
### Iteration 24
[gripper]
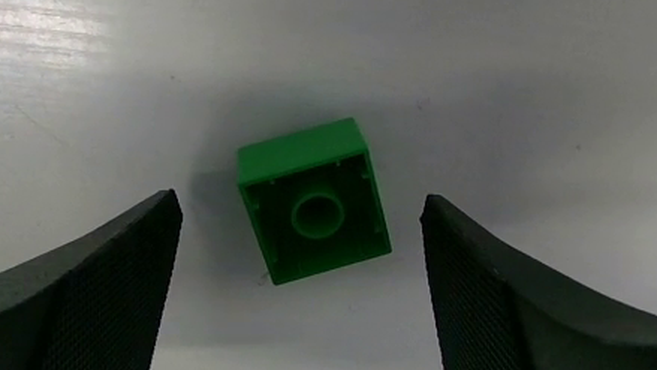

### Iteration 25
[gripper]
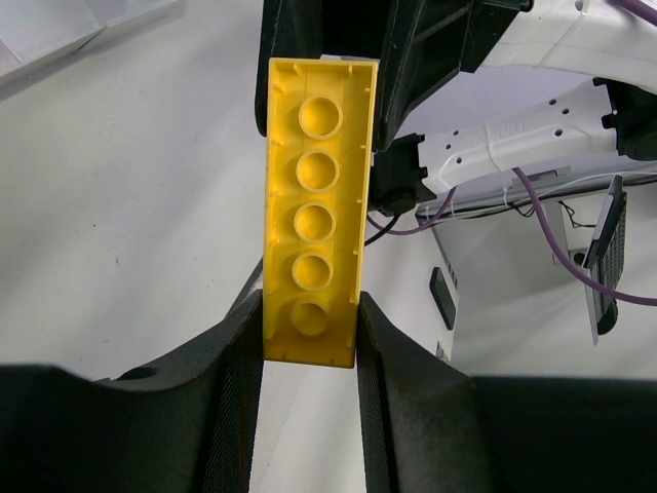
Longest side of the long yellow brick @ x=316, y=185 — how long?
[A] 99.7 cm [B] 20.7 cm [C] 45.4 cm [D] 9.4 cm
D
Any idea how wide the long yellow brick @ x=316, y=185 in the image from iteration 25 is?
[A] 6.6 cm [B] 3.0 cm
B
